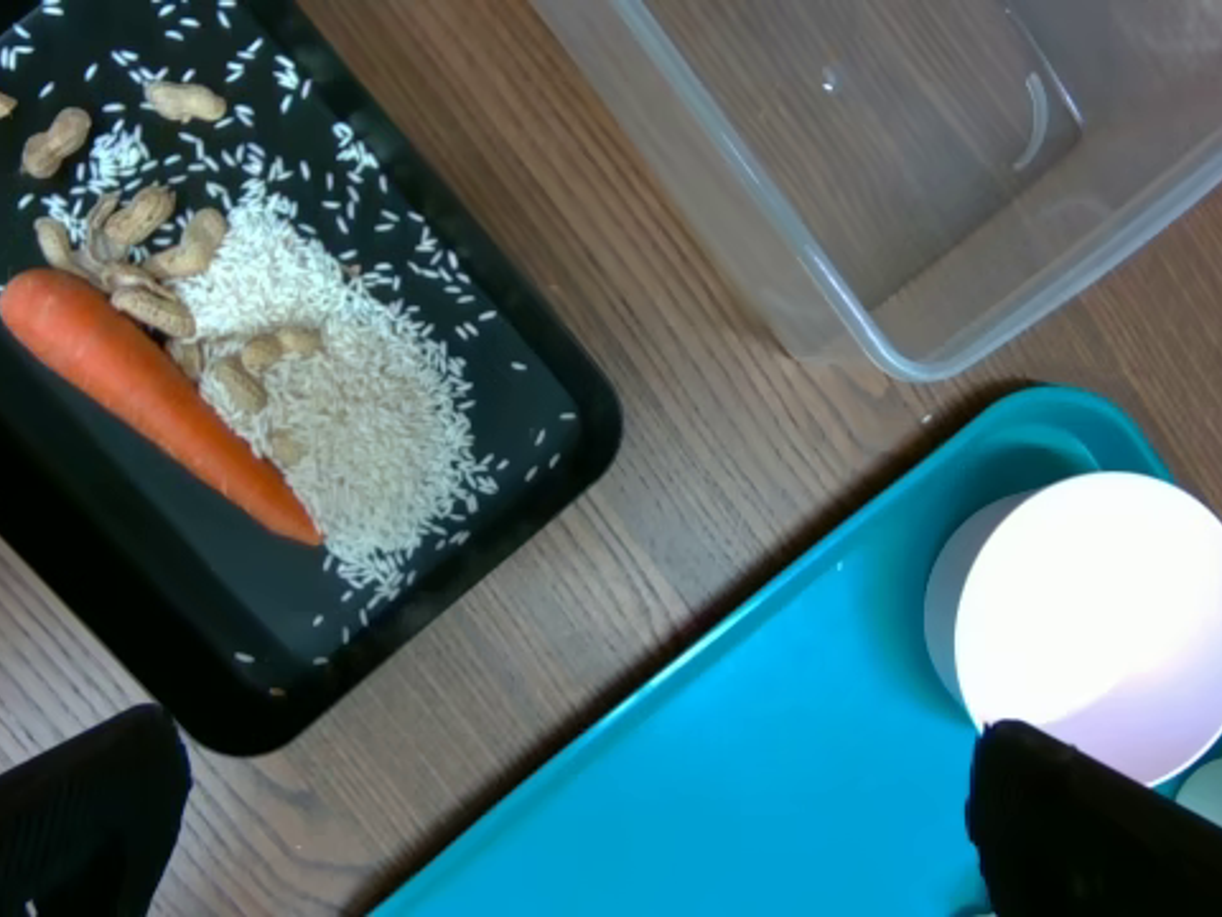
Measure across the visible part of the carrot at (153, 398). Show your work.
Physical size ≈ 13.3 cm
Endpoints: (16, 281), (320, 541)
Apparent size = √((320 - 16)² + (541 - 281)²) = 400 px
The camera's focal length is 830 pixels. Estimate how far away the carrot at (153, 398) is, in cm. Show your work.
Distance from the camera = focal length · physical size / apparent size = 830 · 13.3 / 400 = 27.6 cm
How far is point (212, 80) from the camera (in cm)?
30.2
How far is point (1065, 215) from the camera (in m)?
0.308
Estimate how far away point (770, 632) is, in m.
0.333
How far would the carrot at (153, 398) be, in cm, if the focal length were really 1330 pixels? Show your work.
Distance from the camera = focal length · physical size / apparent size = 1330 · 13.3 / 400 = 44.2 cm
